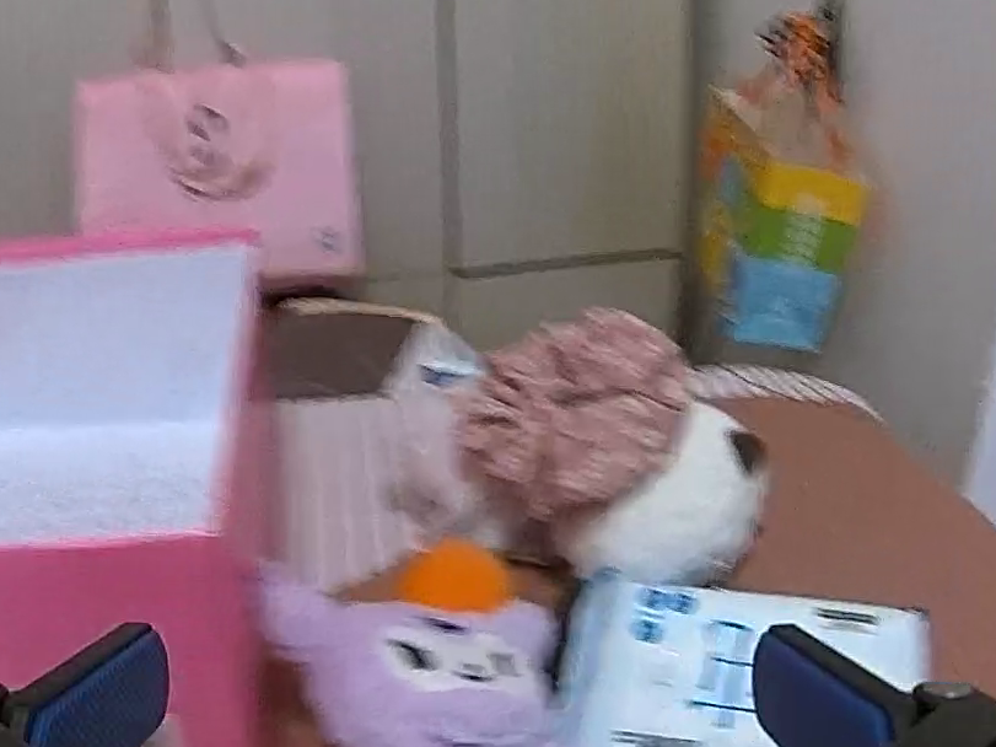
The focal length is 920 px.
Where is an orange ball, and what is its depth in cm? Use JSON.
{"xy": [455, 576], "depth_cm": 31.5}
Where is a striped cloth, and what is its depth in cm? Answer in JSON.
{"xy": [338, 484], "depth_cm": 44.5}
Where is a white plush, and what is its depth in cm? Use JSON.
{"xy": [676, 496], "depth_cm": 32.5}
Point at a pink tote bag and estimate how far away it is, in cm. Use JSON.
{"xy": [221, 165], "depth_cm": 98.8}
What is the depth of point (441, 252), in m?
1.231
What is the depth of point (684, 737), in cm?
26.7
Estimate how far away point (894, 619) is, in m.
0.289
